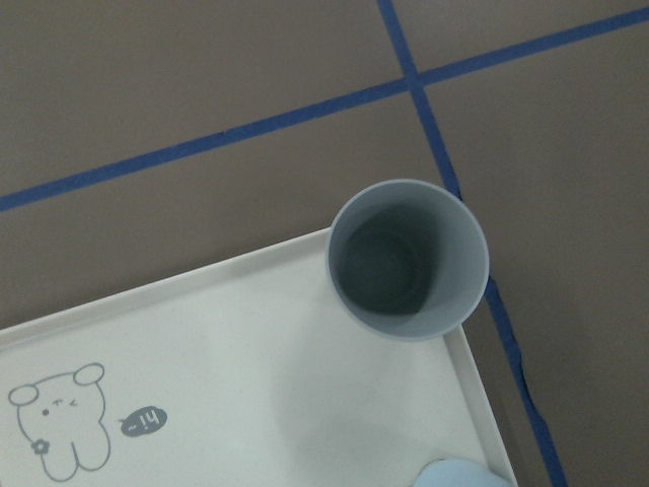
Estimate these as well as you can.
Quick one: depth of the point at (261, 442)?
0.290 m
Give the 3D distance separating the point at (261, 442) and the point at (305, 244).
0.126 m
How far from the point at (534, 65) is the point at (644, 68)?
0.078 m
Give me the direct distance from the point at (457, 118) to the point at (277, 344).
0.191 m
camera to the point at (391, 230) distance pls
0.297 m
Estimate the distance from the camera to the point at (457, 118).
0.316 m
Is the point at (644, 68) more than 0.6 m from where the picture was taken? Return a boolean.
False
